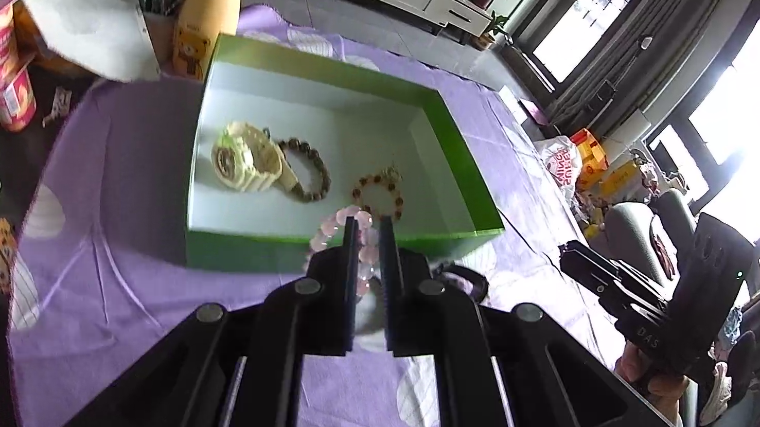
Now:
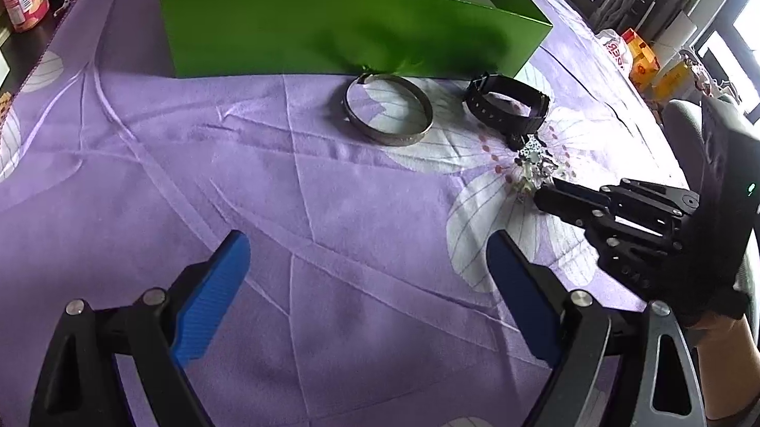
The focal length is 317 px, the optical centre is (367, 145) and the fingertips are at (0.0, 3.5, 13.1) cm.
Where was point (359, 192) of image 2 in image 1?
[338, 373]
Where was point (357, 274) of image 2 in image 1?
[337, 426]
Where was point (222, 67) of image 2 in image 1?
[230, 269]
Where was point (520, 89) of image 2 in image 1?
[466, 271]
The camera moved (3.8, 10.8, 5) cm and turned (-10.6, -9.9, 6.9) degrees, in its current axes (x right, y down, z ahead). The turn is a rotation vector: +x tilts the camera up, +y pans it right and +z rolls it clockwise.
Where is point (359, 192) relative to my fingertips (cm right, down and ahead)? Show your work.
Match in image 1: (338, 373)
Lens distortion: too large to triangulate
Depth by eye ≈ 17.1 cm
Right of the camera = (x − centre x) × depth ÷ focal length = (359 − 367) × 17.1 ÷ 317 = -0.4 cm
Down from the camera = (y − centre y) × depth ÷ focal length = (192 − 145) × 17.1 ÷ 317 = 2.5 cm
Offset = (right, down, depth) − fingertips = (-0.4, 2.5, 17.1) − (0.0, 3.5, 13.1) = (-0.4, -1.0, 4.0) cm
Is that point where the fingertips would close? no
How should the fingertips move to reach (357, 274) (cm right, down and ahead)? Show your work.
Match in image 1: (337, 426)
Lens distortion: large, but it mostly cancels out here
Corrected for the turn = (337, 426) rotated by (10.6, 9.9, -6.9) degrees = (419, 335)
Parallax in x = 419 − 357 = 62 px
Pixels from centre = 419 − 367 = 52 px
Depth = (focal length × move right − pixels from centre × move ahead) ÷ parallax = (317 × 3.8 − 52 × 5) ÷ 62 = (1204.6 − 260) ÷ 62 = 944.6 ÷ 62 = 15.2 cm
Right of the camera ≈ -0.5 cm
Down from the camera ≈ 6.6 cm
Offset = (right, down, depth) − fingertips = (-0.5, 6.6, 15.2) − (0.0, 3.5, 13.1) = (-0.5, 3.1, 2.1) cm
Is that point where the fingertips would close? no
